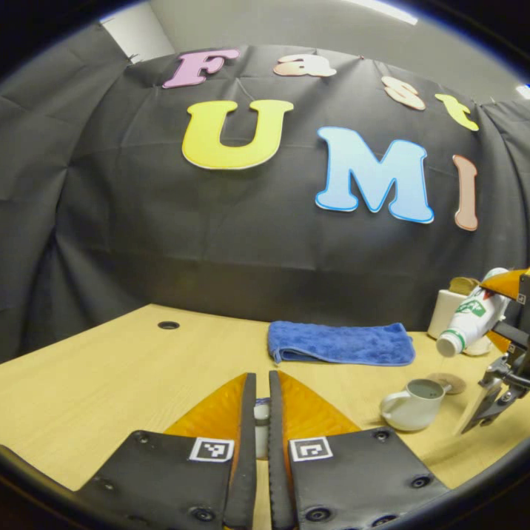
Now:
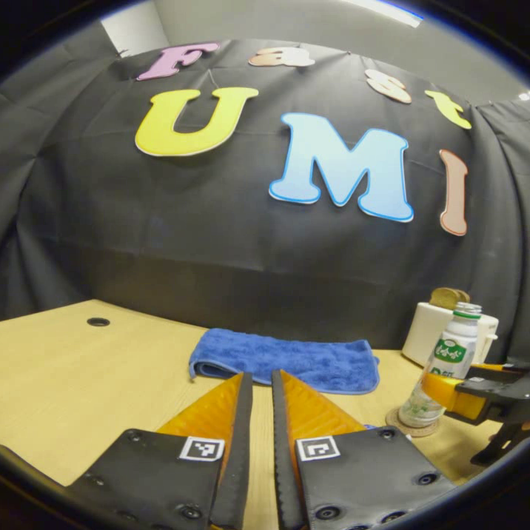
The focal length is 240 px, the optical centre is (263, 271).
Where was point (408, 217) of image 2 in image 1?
[430, 219]
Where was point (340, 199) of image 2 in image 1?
[374, 206]
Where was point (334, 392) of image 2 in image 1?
[383, 365]
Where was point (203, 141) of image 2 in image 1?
[252, 155]
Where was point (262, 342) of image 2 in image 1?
[319, 329]
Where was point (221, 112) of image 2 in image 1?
[264, 127]
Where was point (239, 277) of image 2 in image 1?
[294, 276]
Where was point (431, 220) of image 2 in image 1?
[448, 218]
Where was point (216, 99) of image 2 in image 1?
[255, 112]
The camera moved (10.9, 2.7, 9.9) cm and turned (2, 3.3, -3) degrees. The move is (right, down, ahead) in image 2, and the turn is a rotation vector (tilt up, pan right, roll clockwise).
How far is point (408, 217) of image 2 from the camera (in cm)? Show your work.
Same point in image 1: (430, 219)
Lens distortion: too large to triangulate
Depth: about 55.7 cm
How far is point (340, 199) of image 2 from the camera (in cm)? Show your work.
Same point in image 1: (374, 206)
Lens distortion: too large to triangulate
Depth: about 57.1 cm
